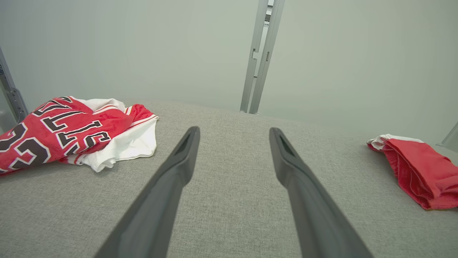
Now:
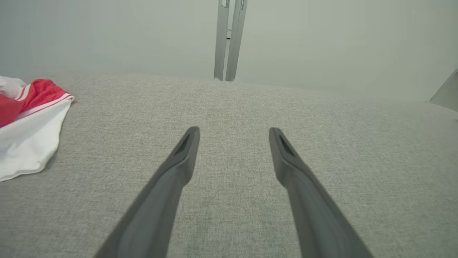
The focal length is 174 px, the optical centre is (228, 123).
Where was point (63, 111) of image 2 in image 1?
[153, 125]
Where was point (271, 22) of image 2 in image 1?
[290, 71]
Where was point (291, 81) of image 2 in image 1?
[305, 117]
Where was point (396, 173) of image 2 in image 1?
[373, 185]
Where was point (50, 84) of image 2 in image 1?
[142, 107]
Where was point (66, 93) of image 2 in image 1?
[153, 114]
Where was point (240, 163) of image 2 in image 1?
[264, 165]
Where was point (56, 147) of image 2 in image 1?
[156, 144]
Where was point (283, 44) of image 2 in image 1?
[299, 87]
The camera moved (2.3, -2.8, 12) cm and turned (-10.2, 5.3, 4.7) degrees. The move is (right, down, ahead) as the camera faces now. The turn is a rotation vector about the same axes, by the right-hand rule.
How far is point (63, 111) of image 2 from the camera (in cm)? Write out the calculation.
Match in image 1: (153, 125)
Lens distortion: too large to triangulate
Depth ≈ 21.1 cm
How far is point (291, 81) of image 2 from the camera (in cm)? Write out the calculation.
Match in image 1: (305, 117)
Lens distortion: small
With the camera's turn undone = (305, 117) rotated by (10.2, -5.3, -4.7) degrees = (286, 81)
Shift in x = 286 - 291 = -5 px, too small to triangulate
Depth ≈ 67.6 cm
